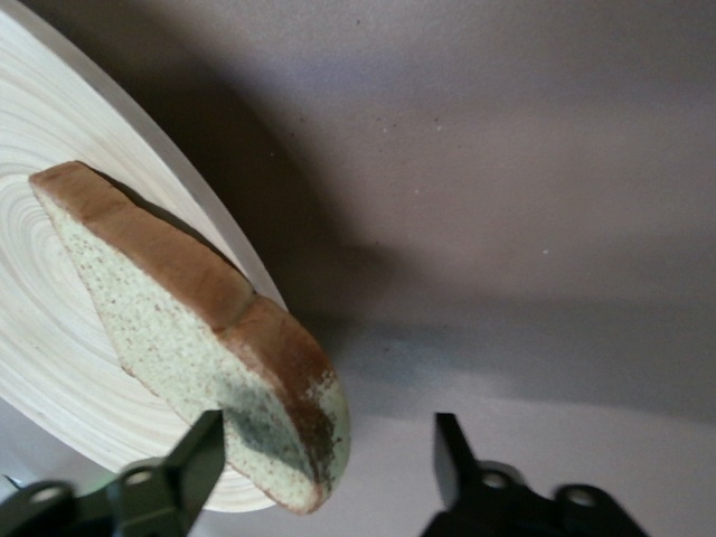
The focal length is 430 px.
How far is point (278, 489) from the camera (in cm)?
15.5
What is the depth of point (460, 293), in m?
0.155
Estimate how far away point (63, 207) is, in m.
0.145
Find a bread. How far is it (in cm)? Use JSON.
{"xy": [205, 341], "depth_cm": 12.4}
